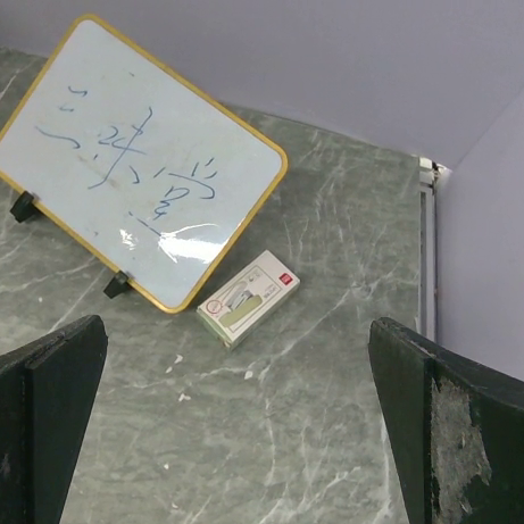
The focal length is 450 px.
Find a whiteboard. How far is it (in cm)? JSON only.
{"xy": [138, 159], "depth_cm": 48.7}
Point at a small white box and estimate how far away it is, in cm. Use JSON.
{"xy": [248, 298], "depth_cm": 48.7}
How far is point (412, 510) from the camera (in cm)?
11.3
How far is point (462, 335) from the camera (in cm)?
53.9
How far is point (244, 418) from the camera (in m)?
0.467
